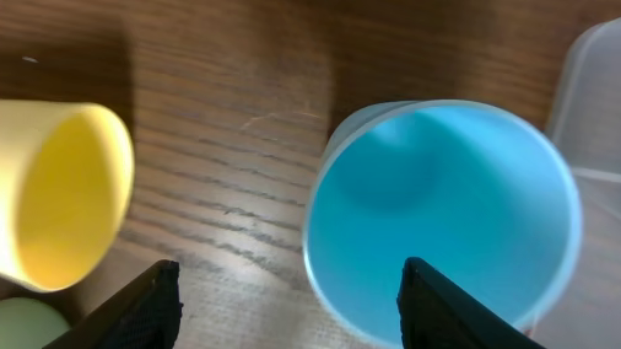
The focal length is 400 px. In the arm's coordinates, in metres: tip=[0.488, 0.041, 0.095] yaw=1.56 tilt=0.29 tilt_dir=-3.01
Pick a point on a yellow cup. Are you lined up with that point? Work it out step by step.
Yellow cup: at (9, 170)
Spot straight below the gripper: (287, 170)
Gap right in the image ≈ -0.093 m
Gap up in the image ≈ 0.016 m
Image right, in the arm's axes = (cos(yaw), sin(yaw)) = (cos(1.56), sin(1.56)) = (0.011, 1.000)
Image up, in the arm's axes = (-sin(yaw), cos(yaw)) = (-1.000, 0.011)
Move = gap right × image right + gap up × image up = -0.093 × (0.011, 1.000) + 0.016 × (-1.000, 0.011) = (-0.017, -0.093) m
Target = tip + move = (0.488, 0.041) + (-0.017, -0.093) = (0.471, -0.052) m
Distance to move = √((-0.017)² + (-0.093)²) = 0.095 m
Lined up (within 0.02 m)? 0.095 ≥ 0.02, so no
